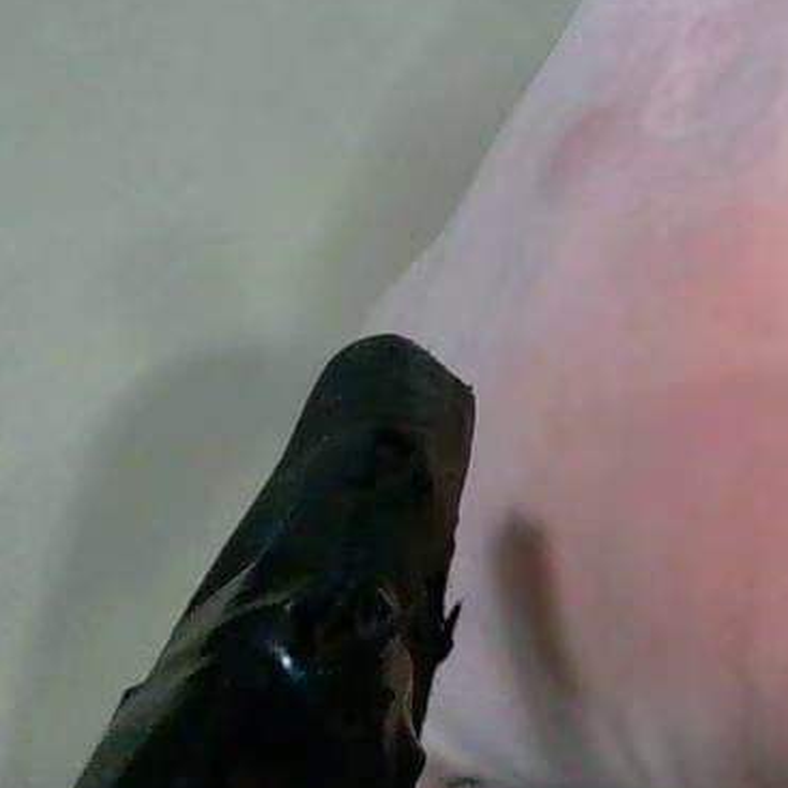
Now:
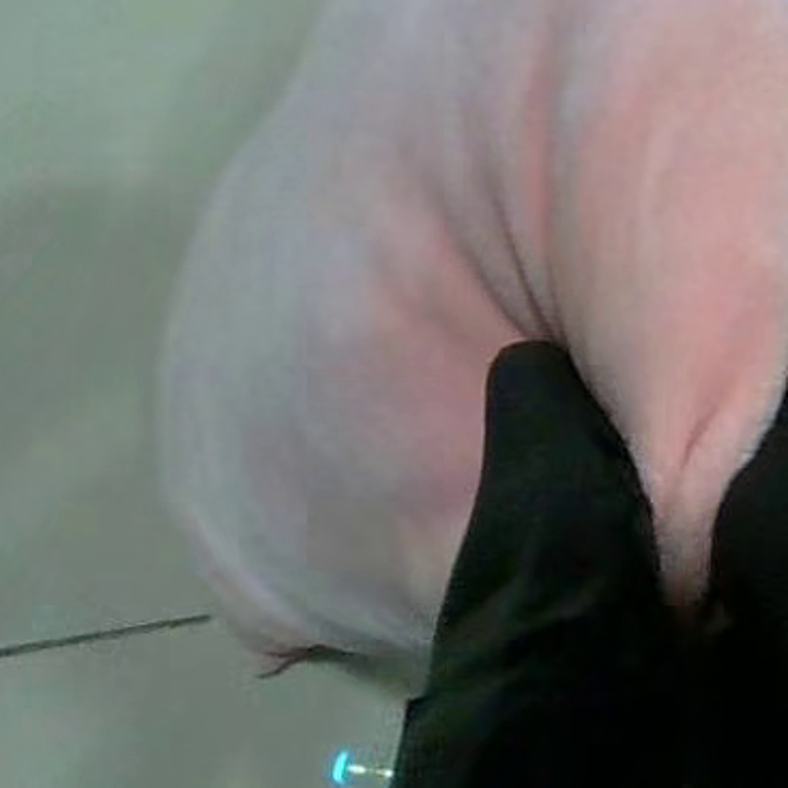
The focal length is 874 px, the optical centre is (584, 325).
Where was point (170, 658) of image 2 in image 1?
hidden
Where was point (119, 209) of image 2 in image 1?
[274, 365]
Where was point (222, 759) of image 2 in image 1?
out of view
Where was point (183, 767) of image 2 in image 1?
out of view
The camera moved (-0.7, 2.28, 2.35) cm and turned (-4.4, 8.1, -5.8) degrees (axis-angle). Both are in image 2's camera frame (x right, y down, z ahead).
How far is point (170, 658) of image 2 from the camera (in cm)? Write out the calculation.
In image 1: hidden, so can't triangulate
Estimated depth ≈ 38.0 cm
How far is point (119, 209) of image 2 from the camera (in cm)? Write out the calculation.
In image 1: (274, 365)
Lens distortion: small
With the camera's turn undone = (274, 365) rotated by (4.4, -8.1, 5.8) degrees = (127, 258)
Disparity in y = 258 − 209 = 49 px
Pixels from centre = 258 − 325 = -67 px
Depth = (focal length × move down − pixels from centre × move ahead) / disparity = (874 × 2.28 − (-67) × 2.35) / 49 = (1992.72 − (-157.45)) / 49 = 2150.17 / 49 = 43.9 cm
